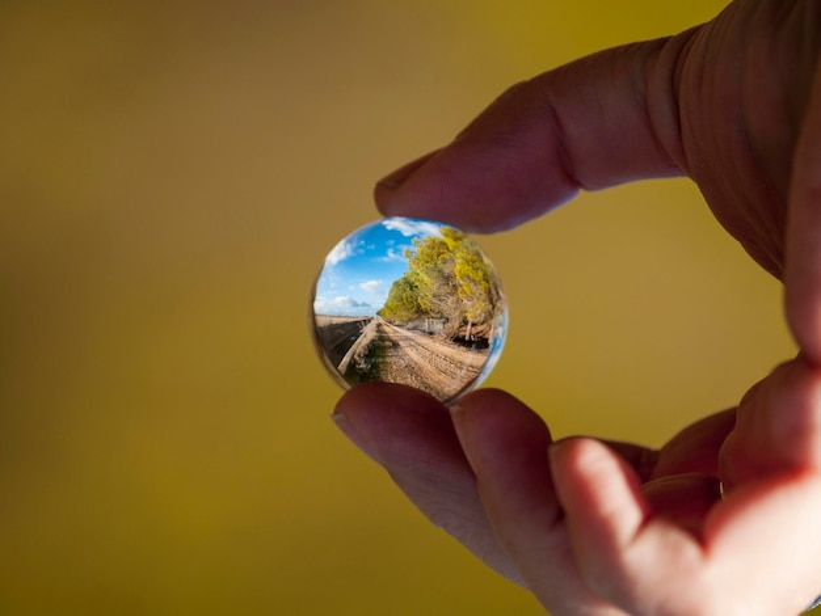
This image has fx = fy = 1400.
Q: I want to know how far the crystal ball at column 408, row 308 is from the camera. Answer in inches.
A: Close to 8.9in.
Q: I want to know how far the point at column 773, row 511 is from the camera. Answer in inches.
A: Close to 6.5in.
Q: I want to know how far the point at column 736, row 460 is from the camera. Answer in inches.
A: Close to 7.0in.
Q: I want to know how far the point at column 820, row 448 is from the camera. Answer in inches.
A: Close to 6.6in.
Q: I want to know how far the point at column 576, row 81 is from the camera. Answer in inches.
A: Close to 9.8in.
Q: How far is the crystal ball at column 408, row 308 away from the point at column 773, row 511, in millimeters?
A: I'd say 77mm.
